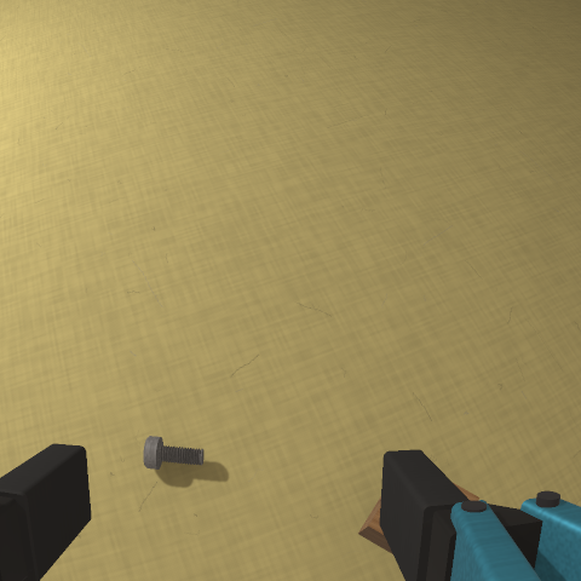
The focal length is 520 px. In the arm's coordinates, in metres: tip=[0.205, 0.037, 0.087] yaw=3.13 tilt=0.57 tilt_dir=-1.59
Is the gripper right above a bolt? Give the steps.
Bolt: at (168, 454)
Going straight down, the gripper lands at: (247, 538)
Offset right in the image ≈ -0.035 m
Offset up in the image ≈ 0.036 m
Image right, in the arm's axes = (cos(yaw), sin(yaw)) = (cos(3.13), sin(3.13)) = (-1.000, 0.012)
Image up, in the arm's axes = (-sin(yaw), cos(yaw)) = (-0.012, -1.000)
Move = offset right × image right + offset up × image up = -0.035 × (-1.000, 0.012) + 0.036 × (-0.012, -1.000) = (0.035, -0.036) m
Target = tip + move = (0.205, 0.037) + (0.035, -0.036) = (0.240, 0.001) m
Length of the move = √(0.035² + (-0.036)²) = 0.050 m
Lined up (within 0.02 m)? 0.050 ≥ 0.02, so no
